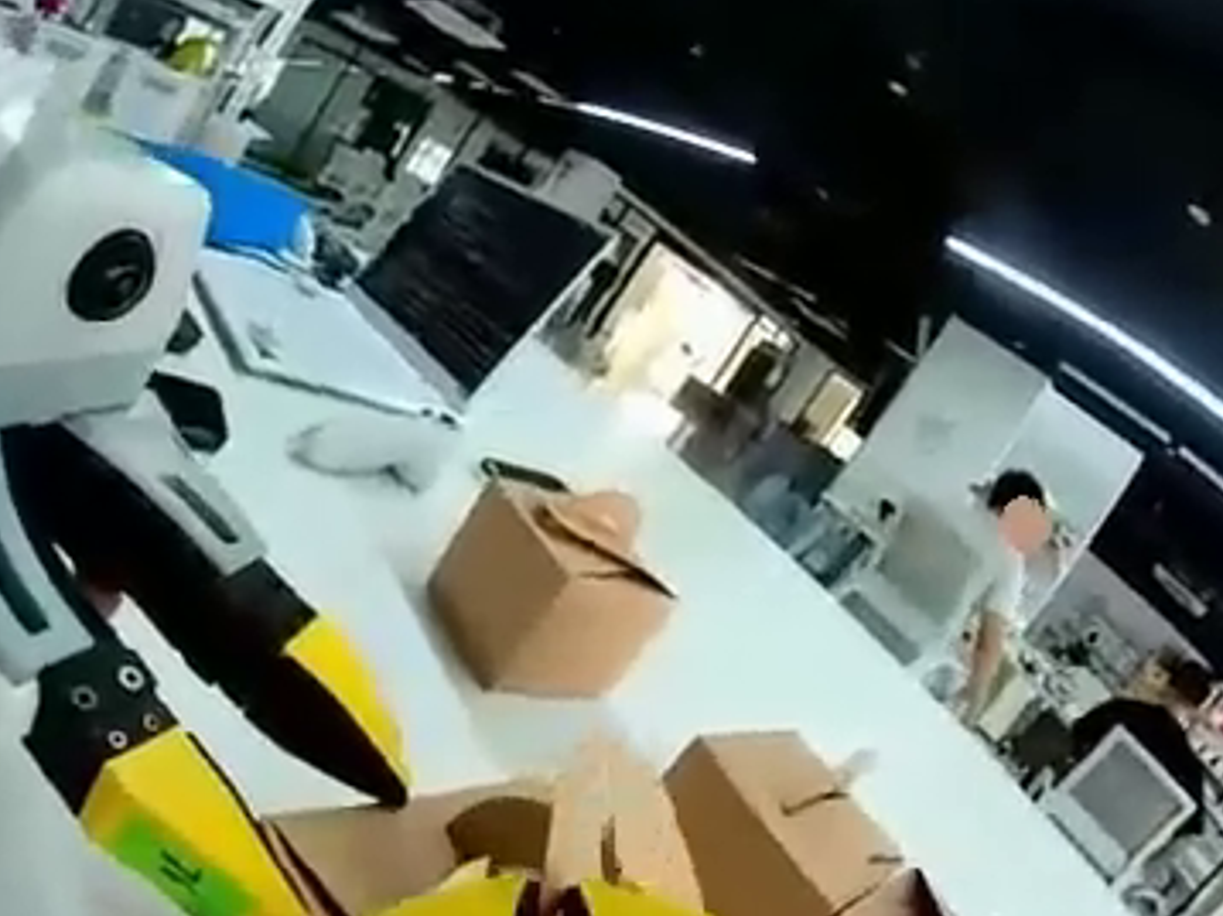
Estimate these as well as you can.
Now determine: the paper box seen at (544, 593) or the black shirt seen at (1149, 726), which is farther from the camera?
The black shirt, by depth.

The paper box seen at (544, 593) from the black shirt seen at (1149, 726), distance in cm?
~248.0 cm

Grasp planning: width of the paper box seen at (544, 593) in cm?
Around 14.2 cm across.

